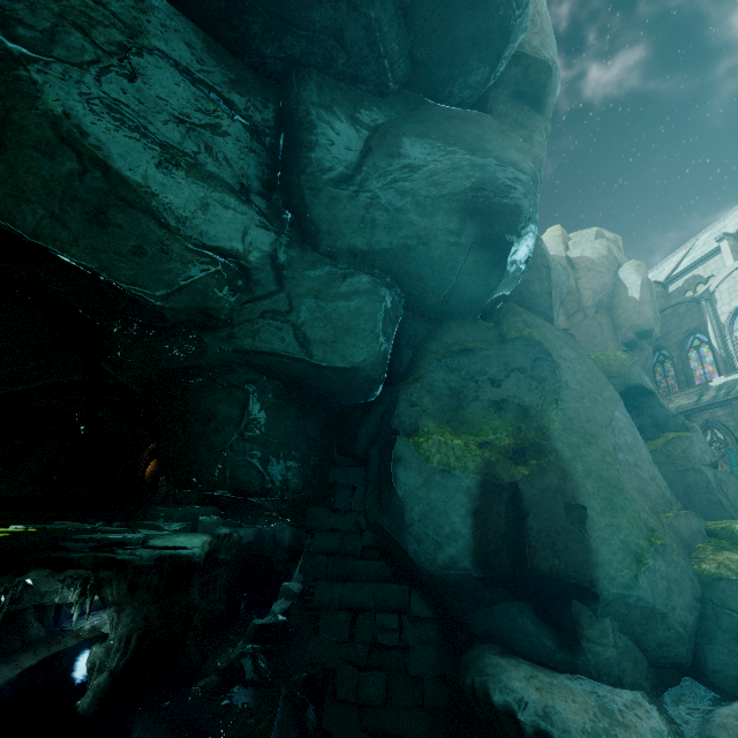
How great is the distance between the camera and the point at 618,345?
25.2m

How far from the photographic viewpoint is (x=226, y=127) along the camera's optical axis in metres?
5.61

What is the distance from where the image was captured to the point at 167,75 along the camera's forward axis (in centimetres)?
503

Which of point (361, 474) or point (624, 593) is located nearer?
point (624, 593)

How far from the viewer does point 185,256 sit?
198 inches

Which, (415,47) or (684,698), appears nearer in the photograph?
(684,698)

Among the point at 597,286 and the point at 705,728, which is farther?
the point at 597,286

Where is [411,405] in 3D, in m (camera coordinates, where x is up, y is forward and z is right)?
(-0.62, 6.28, 0.72)

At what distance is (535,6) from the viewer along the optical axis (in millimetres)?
7941

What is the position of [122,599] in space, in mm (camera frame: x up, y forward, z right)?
(-11329, 18172, -12124)

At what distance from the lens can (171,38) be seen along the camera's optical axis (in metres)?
5.03

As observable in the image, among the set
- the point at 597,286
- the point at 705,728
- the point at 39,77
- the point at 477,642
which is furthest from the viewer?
the point at 597,286

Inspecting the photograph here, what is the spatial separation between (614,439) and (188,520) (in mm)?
27672

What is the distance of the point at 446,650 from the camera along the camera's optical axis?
641cm

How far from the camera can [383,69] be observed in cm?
611

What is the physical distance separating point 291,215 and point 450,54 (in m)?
3.97

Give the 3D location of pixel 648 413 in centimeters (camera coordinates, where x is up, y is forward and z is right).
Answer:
(-99, 826, 626)

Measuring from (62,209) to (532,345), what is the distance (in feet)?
23.6

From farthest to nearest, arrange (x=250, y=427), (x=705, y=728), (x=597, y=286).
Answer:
(x=597, y=286) → (x=250, y=427) → (x=705, y=728)

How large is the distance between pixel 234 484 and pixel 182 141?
5241mm

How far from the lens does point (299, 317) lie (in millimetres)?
6016

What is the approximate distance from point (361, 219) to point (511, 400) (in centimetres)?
398

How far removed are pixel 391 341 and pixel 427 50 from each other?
16.6 ft
